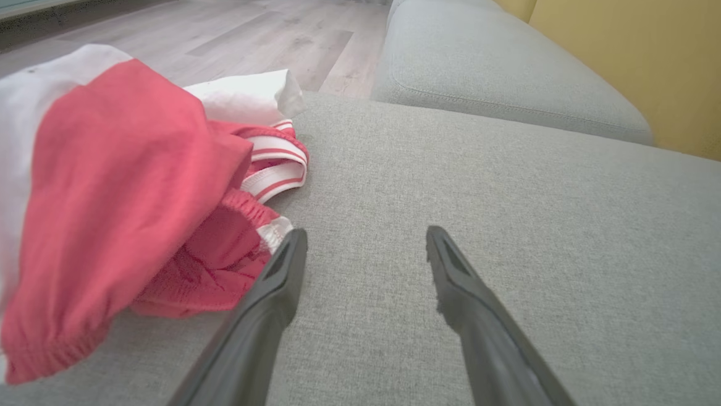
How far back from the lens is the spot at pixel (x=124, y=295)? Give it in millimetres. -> The spot at pixel (x=124, y=295) sits 113 mm from the camera.
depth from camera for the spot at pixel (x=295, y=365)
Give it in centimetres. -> The range from the camera to the spot at pixel (x=295, y=365) is 15.2 cm.
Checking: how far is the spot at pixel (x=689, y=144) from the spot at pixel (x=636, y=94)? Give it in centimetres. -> The estimated distance from the spot at pixel (x=636, y=94) to the spot at pixel (x=689, y=144) is 19.0 cm.
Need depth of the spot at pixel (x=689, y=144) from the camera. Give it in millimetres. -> From the viewpoint of this photo, the spot at pixel (x=689, y=144) is 535 mm away.
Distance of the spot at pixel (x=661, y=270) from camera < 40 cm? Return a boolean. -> True
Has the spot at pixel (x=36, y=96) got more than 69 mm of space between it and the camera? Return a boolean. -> True
